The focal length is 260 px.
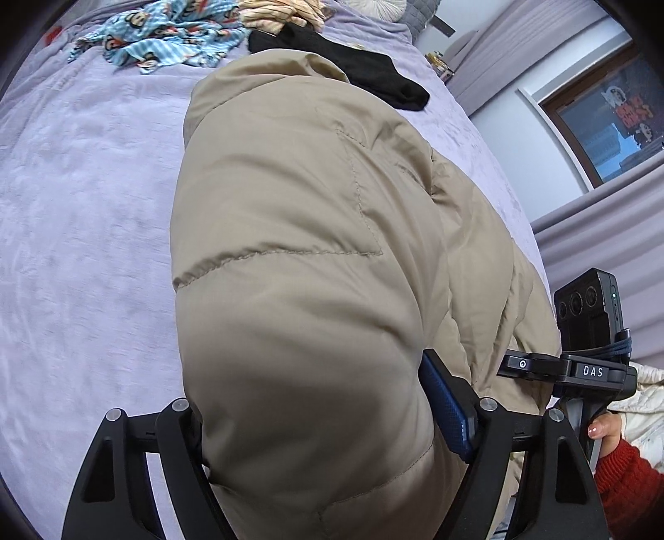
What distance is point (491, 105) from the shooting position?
110.5 cm

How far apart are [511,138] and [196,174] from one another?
1.645 m

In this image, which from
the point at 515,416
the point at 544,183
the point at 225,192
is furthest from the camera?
the point at 544,183

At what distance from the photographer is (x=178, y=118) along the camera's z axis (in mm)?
276

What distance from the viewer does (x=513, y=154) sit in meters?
1.045

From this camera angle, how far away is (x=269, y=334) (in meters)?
0.070

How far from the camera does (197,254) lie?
82 mm

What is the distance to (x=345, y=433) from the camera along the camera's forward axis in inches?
2.96

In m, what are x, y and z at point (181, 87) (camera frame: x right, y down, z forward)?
(-0.255, -0.330, 0.278)

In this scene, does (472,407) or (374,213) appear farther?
(374,213)

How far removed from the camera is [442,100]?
28.68 inches

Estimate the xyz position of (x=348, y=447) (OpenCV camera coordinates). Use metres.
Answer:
(0.005, 0.057, 0.076)

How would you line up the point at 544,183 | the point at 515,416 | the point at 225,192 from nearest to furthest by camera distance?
the point at 515,416
the point at 225,192
the point at 544,183

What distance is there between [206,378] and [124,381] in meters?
0.206

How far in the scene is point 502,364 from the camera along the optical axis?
0.554 feet

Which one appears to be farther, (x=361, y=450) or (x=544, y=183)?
(x=544, y=183)

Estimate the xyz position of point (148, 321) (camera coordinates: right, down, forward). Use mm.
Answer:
(-187, 38, 208)

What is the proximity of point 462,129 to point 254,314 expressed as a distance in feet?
3.097

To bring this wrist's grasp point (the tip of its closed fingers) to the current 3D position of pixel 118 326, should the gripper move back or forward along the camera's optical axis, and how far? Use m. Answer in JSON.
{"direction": "forward", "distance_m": 0.058}

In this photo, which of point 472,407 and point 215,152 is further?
point 215,152

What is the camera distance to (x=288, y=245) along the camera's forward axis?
8.4 centimetres

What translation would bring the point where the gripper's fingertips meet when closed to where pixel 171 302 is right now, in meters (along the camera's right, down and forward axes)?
(-0.167, -0.016, 0.095)

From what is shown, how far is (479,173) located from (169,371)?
0.827 metres

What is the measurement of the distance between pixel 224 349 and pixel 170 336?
0.200m

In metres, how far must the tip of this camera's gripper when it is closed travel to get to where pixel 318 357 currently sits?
0.058

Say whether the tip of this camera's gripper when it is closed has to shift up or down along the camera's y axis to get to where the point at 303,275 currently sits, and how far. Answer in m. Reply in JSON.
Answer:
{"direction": "up", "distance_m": 0.037}

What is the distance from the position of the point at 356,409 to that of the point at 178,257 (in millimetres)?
86
